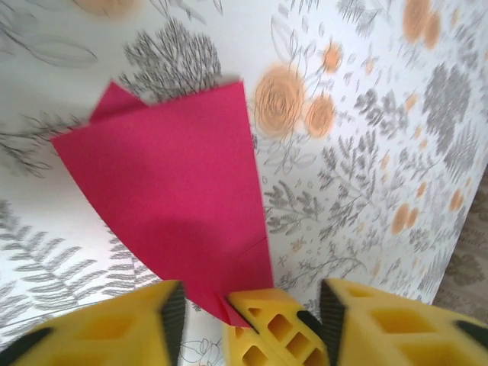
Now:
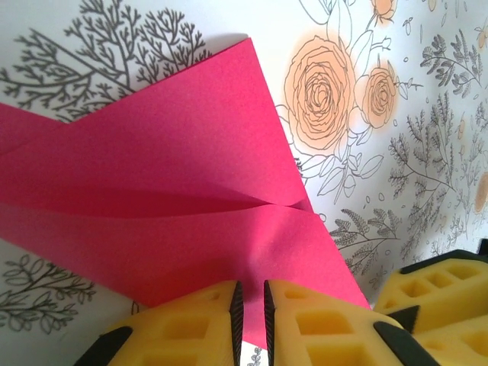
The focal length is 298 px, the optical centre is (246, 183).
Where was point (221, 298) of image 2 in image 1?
on the gripper
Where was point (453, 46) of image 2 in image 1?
[384, 100]
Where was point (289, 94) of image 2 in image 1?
[258, 97]
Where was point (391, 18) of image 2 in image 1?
[336, 70]
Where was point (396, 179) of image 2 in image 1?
[324, 177]
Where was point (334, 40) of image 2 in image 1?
[293, 72]
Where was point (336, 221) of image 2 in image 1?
[274, 186]
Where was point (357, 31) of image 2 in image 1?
[310, 71]
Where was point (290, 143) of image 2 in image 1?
[253, 125]
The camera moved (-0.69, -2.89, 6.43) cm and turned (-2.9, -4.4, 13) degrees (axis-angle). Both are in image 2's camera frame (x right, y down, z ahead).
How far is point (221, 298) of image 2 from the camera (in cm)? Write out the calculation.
Same point in image 1: it moves with the camera, so can't triangulate
Depth ~ 7.6 cm
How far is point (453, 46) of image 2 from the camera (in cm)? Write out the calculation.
Same point in image 1: (384, 100)
Lens distortion: small
Without the rotation = (384, 100) rotated by (2.9, 4.4, -13) degrees = (390, 47)
Shift in x = 390 - 453 = -63 px
Pixels from centre = 390 - 246 = 144 px
Depth = (focal length * move right - pixels from centre * move ahead) / shift = (298 * (-0.69) - 144 * 6.43) / (-63) = (-205.62 - 925.92) / (-63) = -1131.54 / (-63) = 18.0 cm
